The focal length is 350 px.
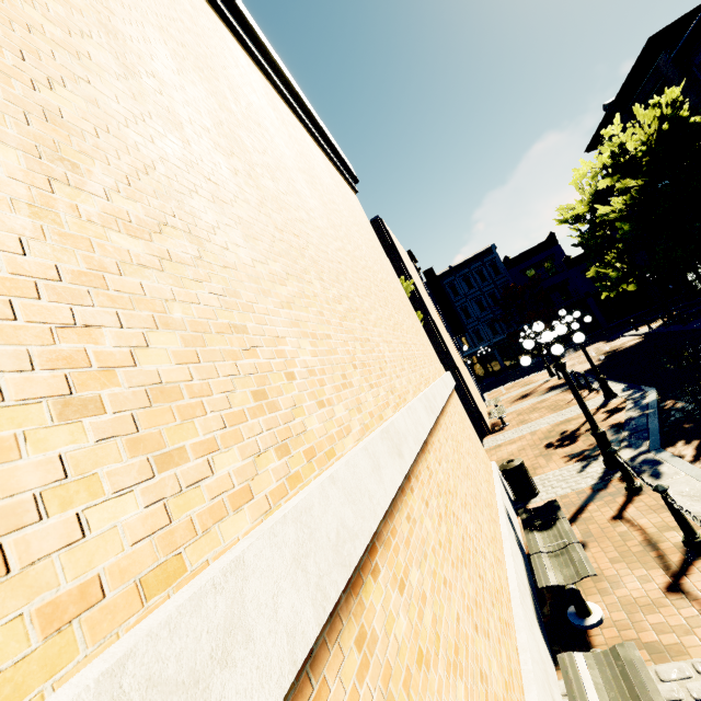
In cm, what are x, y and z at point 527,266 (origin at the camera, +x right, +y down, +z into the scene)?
(1934, -916, 3831)

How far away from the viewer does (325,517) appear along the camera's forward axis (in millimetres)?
1521

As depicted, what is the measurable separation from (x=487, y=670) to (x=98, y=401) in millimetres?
3247

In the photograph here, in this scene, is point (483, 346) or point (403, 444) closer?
point (403, 444)

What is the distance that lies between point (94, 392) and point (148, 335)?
0.31 m

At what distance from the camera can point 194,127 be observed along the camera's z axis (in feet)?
8.06

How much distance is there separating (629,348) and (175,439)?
2643 cm

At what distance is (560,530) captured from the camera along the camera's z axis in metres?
5.62

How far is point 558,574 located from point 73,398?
5.98m

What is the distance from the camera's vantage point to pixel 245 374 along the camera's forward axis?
65.7 inches

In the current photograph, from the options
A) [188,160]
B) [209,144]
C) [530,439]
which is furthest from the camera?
[530,439]

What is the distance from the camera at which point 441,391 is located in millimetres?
6523

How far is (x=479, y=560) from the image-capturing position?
3.80 m

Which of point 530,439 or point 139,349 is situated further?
point 530,439

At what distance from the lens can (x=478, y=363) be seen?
42.0 meters

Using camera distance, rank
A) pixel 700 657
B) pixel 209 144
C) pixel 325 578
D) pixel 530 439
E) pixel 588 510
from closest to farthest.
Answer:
pixel 325 578 → pixel 209 144 → pixel 700 657 → pixel 588 510 → pixel 530 439

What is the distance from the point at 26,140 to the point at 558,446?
1275cm

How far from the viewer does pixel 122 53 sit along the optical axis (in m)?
2.04

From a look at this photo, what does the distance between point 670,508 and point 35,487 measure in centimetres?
703

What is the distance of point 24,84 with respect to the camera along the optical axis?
130 cm

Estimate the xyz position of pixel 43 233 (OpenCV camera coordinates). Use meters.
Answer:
(-0.95, -0.36, 1.09)

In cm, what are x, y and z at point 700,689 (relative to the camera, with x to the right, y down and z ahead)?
(329, 318, 329)

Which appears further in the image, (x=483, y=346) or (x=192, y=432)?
(x=483, y=346)
